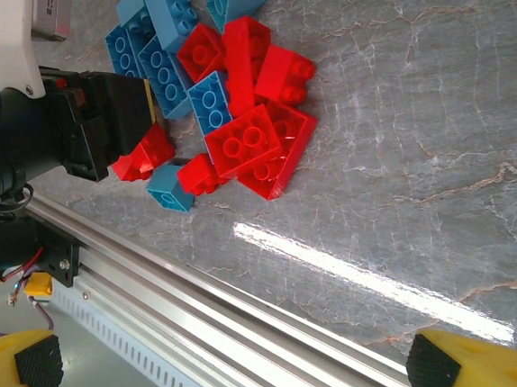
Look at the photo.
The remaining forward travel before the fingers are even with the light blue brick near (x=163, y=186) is 0.215 m.
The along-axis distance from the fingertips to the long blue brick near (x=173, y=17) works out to 0.238 m.
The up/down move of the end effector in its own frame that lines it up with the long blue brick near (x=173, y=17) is 0.090 m up.
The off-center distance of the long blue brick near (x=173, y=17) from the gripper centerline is 0.046 m left.
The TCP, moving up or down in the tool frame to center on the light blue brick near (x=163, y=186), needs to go 0.040 m down.
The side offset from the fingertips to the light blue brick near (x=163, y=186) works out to 0.060 m left.
